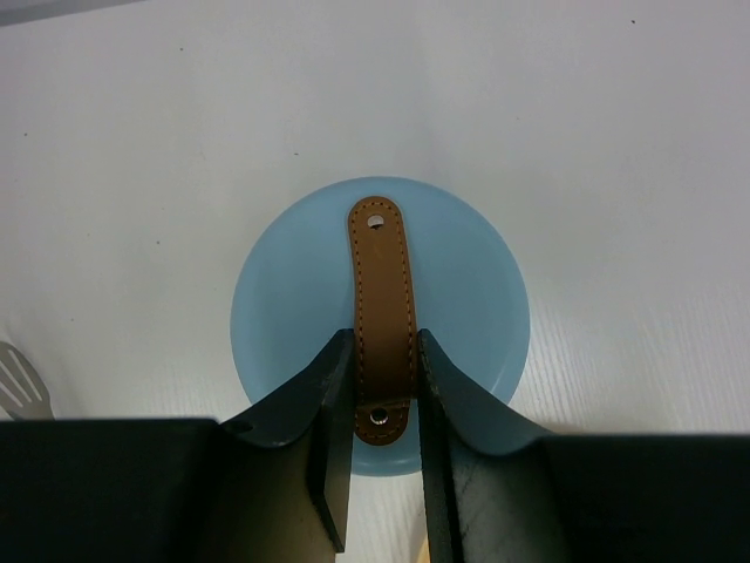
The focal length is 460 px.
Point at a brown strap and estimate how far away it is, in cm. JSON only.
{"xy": [383, 302], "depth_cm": 14.7}
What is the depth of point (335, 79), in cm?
33.7
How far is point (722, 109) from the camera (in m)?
0.33
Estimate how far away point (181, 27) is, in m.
0.34
